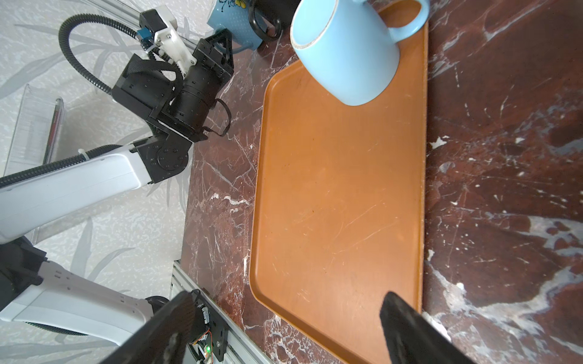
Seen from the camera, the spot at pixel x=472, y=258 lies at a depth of 0.170 m.
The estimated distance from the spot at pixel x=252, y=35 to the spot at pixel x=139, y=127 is 0.494 m.
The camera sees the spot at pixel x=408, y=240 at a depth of 0.203 m.
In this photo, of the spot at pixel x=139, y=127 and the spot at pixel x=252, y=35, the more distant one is the spot at pixel x=139, y=127.
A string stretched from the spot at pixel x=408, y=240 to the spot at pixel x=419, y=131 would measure 0.103 m.
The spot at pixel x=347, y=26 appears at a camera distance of 0.177 m.
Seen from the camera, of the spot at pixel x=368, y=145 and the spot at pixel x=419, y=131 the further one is the spot at pixel x=368, y=145.
